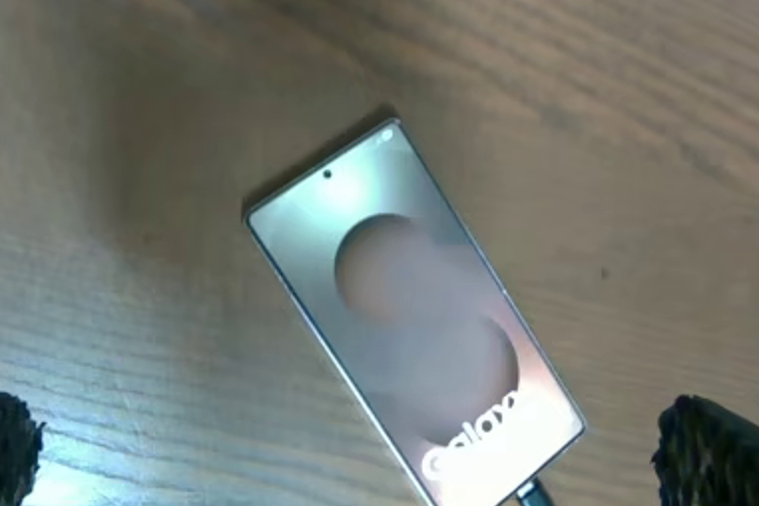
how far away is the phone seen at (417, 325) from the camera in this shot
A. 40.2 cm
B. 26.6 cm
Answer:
B.
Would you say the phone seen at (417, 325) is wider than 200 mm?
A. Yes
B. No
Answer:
B.
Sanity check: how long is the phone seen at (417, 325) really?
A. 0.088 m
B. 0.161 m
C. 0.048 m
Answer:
B.
